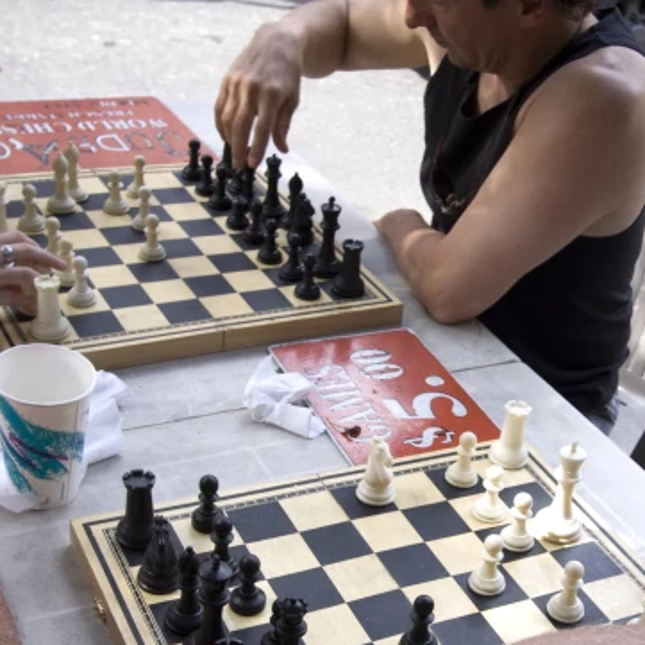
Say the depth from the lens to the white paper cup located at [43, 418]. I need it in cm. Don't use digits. One hundred fourteen centimetres
